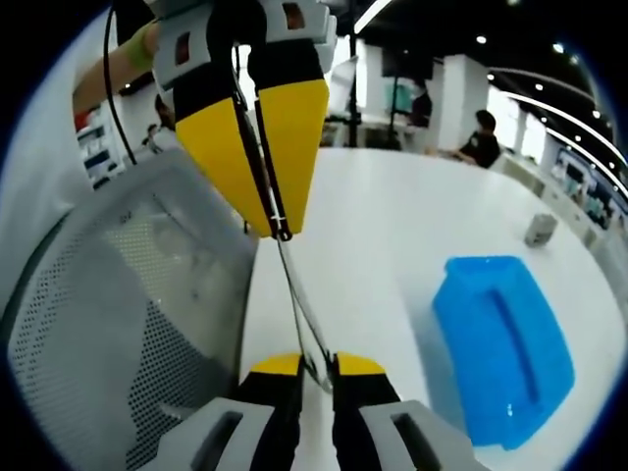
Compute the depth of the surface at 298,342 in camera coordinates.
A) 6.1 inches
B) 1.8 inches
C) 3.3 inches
A)

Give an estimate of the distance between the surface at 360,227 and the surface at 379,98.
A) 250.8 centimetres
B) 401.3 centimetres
B)

